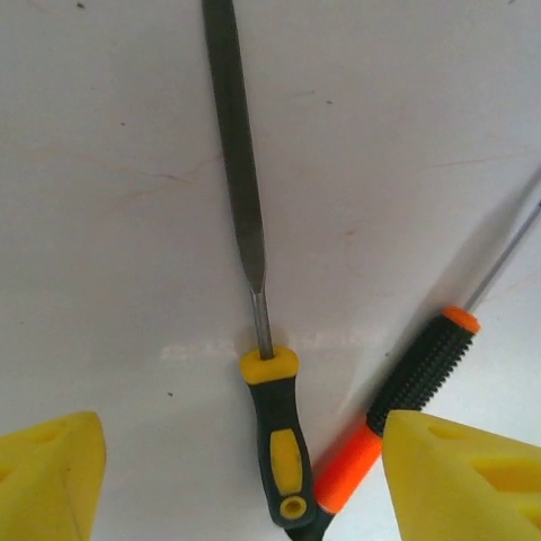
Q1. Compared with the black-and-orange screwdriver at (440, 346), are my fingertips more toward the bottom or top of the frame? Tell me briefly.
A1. The fingertips are closer to the bottom edge than the black-and-orange screwdriver at (440, 346).

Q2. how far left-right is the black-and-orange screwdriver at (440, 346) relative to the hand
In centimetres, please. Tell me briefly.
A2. Roughly 5.9 cm to the right.

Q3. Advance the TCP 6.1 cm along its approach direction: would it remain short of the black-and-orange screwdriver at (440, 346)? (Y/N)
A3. N

